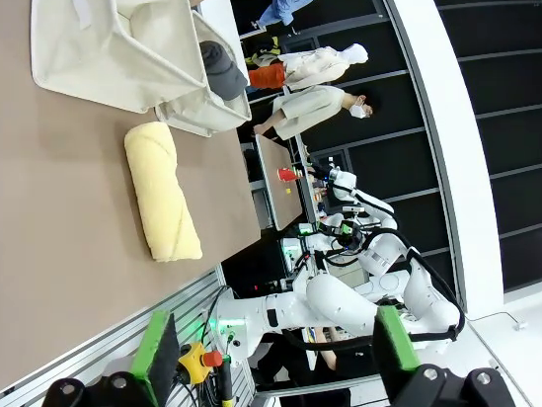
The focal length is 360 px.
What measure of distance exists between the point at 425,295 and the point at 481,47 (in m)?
4.904

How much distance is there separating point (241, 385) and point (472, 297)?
4.113 metres

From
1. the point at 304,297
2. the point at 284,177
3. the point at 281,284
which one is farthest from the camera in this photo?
the point at 284,177

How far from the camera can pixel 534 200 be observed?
13.069 feet

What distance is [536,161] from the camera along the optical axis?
13.066ft

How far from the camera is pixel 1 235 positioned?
0.900ft

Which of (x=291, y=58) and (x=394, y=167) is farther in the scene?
(x=394, y=167)

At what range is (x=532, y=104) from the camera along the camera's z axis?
4004mm

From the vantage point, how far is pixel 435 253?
14.306 feet

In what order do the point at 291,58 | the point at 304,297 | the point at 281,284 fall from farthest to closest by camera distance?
the point at 291,58 → the point at 281,284 → the point at 304,297

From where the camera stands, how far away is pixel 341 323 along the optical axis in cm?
90.8

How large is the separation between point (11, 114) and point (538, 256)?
544.9 cm

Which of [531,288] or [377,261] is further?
[531,288]

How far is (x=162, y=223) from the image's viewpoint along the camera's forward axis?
514 millimetres

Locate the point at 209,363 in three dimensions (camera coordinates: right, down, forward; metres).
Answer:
(-0.139, 0.360, 0.747)

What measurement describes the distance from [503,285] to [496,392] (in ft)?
16.917

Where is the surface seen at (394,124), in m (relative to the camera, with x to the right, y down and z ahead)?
(1.672, -1.075, 4.598)

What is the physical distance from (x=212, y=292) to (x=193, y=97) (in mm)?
626

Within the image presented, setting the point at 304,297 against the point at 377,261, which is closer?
the point at 304,297

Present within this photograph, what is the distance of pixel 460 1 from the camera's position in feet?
14.145

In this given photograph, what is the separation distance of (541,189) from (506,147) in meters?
0.781

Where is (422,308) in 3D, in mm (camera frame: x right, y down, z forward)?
(427, 293, 919)

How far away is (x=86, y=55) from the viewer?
0.350m
